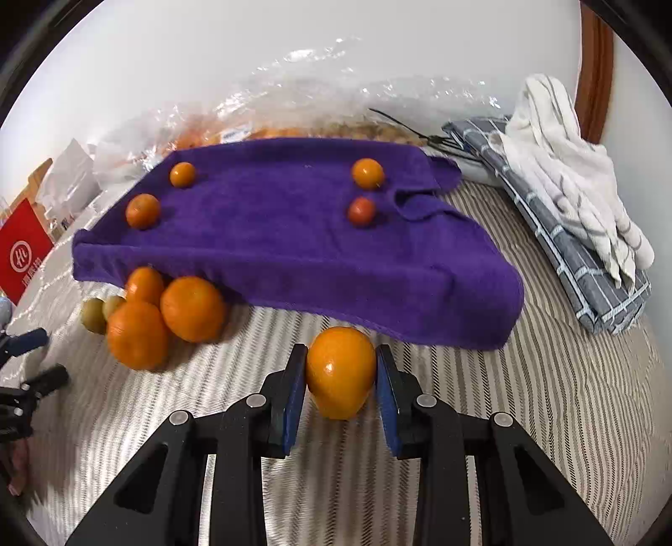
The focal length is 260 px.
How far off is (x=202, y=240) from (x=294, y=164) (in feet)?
0.486

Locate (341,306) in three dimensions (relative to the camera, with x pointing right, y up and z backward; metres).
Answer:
(0.000, -0.012, -0.145)

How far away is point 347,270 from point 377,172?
140 millimetres

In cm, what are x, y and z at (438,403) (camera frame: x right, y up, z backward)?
(3.3, -4.0, -7.7)

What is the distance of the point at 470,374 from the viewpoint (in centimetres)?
12.8

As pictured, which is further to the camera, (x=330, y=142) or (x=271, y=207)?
(x=330, y=142)

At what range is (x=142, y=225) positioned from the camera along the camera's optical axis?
0.669 ft

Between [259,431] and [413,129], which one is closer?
[259,431]

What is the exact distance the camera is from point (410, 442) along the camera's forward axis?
0.066m

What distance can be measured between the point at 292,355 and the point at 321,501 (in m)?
0.072

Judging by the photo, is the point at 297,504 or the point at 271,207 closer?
the point at 297,504

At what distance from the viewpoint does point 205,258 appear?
5.37 inches

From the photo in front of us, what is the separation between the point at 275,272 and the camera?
0.447 feet

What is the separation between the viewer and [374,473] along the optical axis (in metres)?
0.097

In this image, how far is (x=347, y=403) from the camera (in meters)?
0.100

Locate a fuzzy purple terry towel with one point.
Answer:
(294,252)

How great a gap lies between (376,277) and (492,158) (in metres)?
0.217

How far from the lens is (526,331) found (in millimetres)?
144
